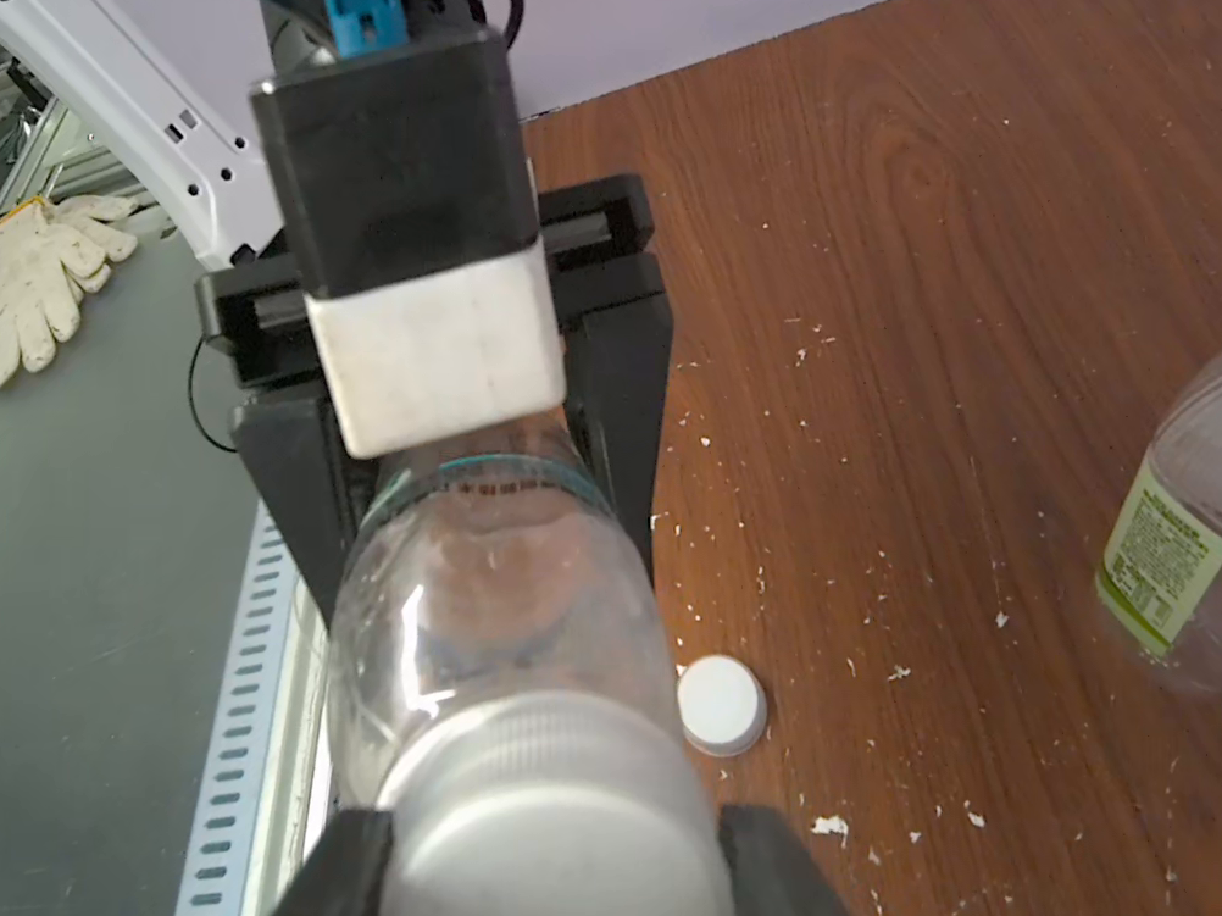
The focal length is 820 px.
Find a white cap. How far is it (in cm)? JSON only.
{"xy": [556, 897], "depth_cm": 7.7}
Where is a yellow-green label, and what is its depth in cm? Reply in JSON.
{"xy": [1166, 556], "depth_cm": 27.8}
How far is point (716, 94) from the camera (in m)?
0.632
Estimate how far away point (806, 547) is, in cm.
41.0
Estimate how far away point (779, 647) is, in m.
0.387
